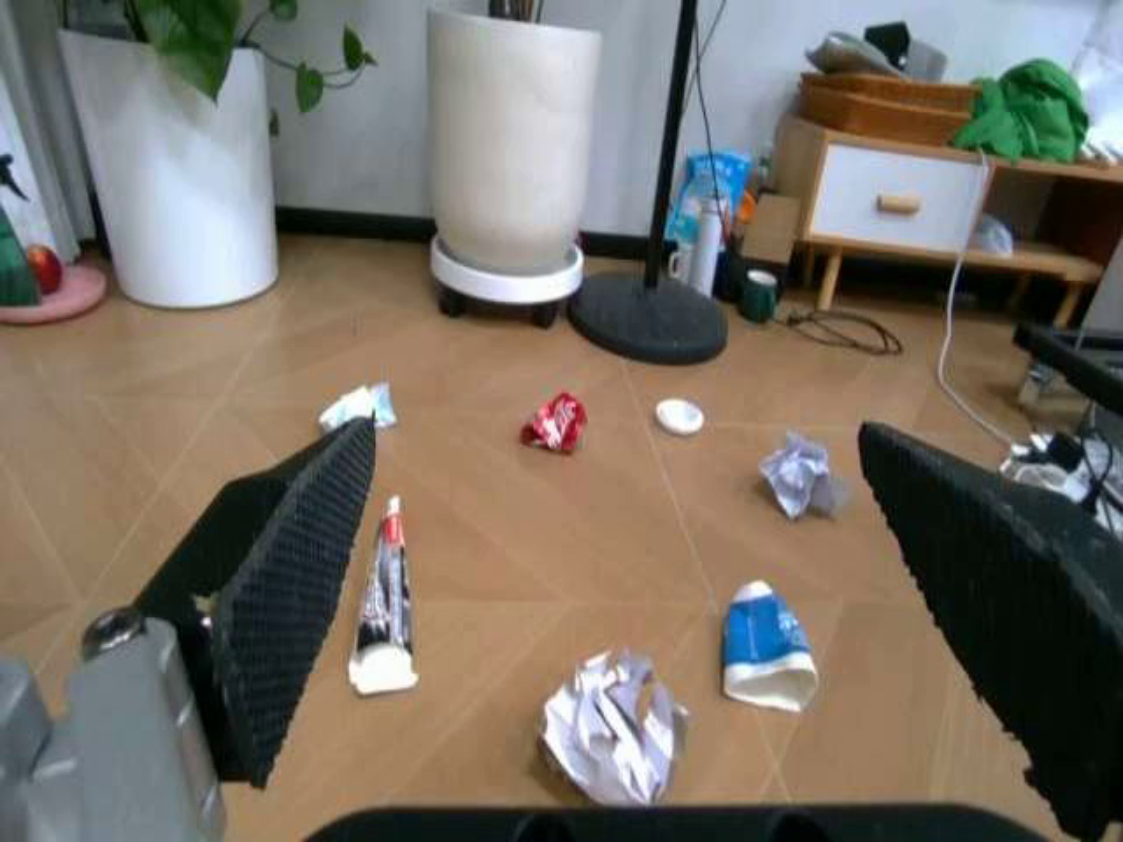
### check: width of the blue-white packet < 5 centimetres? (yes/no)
no

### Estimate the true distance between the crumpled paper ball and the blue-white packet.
24.6 centimetres

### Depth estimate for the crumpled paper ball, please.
54.6 centimetres

